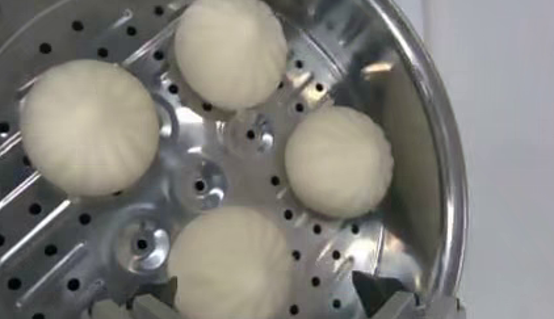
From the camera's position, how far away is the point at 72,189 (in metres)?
0.22

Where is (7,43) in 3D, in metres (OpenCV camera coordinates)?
(-0.155, -0.067, 0.241)

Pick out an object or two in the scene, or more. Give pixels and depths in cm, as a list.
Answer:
- perforated tray [75, 230]: 23.9 cm

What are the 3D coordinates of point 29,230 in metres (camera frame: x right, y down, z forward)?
(-0.138, 0.039, 0.229)

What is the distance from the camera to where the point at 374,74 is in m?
0.31

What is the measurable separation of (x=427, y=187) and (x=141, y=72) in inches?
7.77

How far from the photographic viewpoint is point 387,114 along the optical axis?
1.001ft

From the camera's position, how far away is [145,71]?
0.28m

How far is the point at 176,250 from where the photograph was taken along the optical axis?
0.24m

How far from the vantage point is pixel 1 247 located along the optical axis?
221 millimetres

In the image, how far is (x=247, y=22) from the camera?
0.827ft

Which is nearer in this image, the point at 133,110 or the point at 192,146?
the point at 133,110

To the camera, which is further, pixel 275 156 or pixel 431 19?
pixel 431 19

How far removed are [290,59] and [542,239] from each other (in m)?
0.31

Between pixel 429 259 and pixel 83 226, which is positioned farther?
pixel 429 259

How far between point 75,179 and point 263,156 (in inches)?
4.86

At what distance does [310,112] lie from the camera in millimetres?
308
